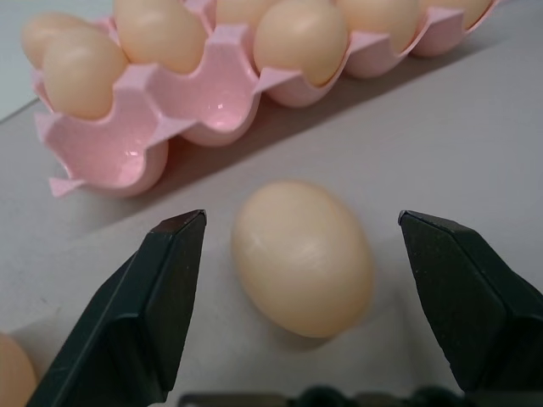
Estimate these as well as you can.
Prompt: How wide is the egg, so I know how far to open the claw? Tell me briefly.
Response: Best guess: 3.7 cm.

